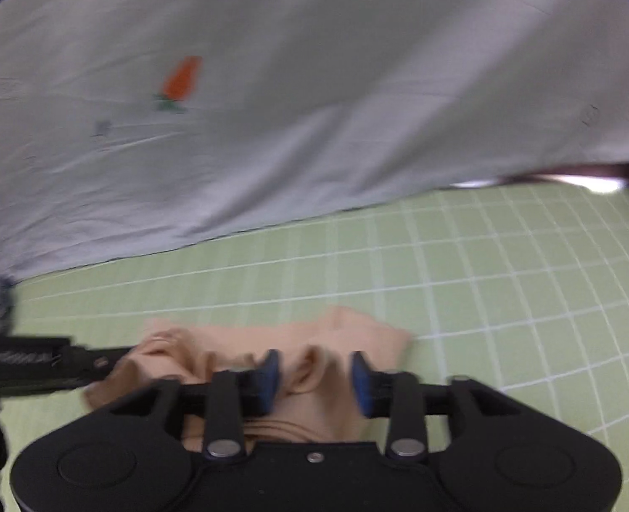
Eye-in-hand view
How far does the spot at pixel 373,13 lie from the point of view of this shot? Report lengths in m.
0.205 m.

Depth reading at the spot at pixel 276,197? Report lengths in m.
0.330 m.

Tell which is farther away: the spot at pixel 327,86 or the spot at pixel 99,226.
The spot at pixel 99,226.

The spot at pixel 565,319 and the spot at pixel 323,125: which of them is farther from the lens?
The spot at pixel 323,125.

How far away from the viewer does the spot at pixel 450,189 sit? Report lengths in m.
0.290 m.

